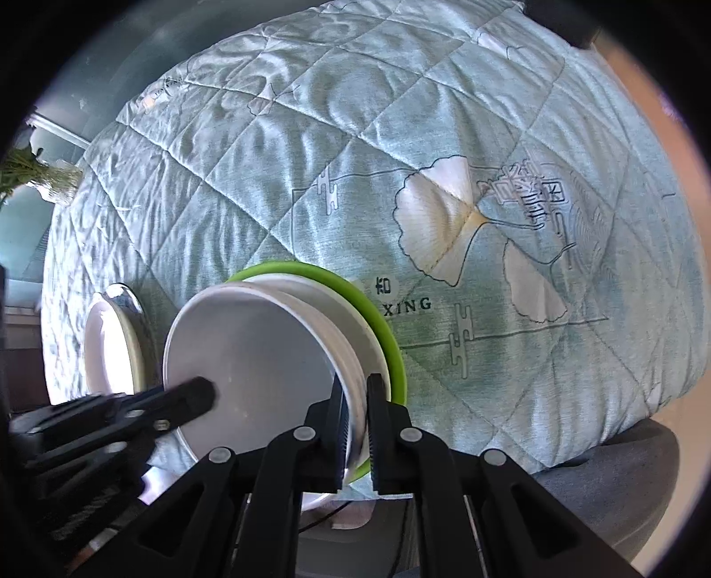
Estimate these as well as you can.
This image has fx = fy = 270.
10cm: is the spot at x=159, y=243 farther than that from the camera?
yes
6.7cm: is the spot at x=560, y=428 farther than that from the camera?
yes
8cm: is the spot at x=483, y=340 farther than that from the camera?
yes
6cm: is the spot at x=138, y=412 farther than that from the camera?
yes
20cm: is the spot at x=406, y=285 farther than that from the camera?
no
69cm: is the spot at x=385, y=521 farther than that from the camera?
no
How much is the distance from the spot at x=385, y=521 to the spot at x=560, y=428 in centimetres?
27.3cm
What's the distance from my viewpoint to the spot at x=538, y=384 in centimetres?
15.2cm
